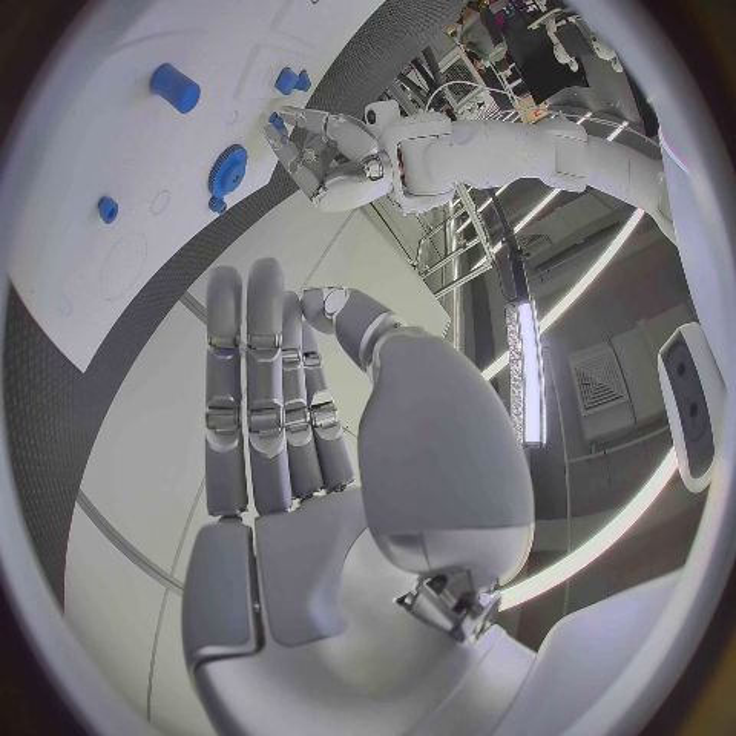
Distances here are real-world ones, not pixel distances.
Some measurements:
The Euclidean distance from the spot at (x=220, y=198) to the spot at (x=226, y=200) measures 1.6 inches.
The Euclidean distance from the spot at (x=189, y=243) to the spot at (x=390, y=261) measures 55.7 inches.
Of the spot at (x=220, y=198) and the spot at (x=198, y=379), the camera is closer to the spot at (x=220, y=198).
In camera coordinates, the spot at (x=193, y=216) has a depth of 7.3 inches.
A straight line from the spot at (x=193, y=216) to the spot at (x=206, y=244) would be 3.9 inches long.
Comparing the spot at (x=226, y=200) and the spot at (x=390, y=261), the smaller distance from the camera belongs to the spot at (x=226, y=200).
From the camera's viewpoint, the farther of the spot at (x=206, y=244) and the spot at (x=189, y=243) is the spot at (x=206, y=244).
